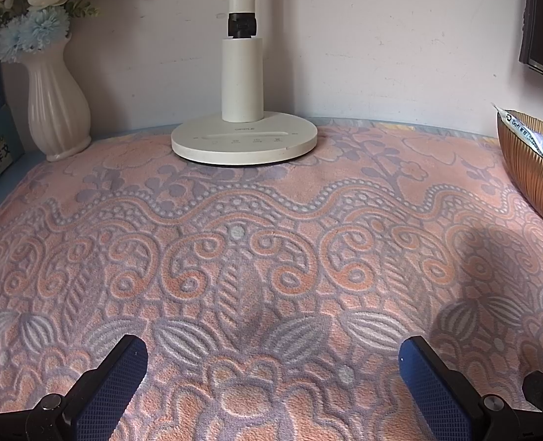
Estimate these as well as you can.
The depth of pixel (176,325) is one hundred forty-six millimetres.
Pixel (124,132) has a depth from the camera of three hundred ninety-eight millimetres.
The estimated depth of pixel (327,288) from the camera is one hundred sixty-seven millimetres.
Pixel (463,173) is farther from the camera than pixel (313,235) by seventy-five millimetres.
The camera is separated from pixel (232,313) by one hundred fifty-three millimetres.
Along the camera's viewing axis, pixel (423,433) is ninety-eight millimetres out.
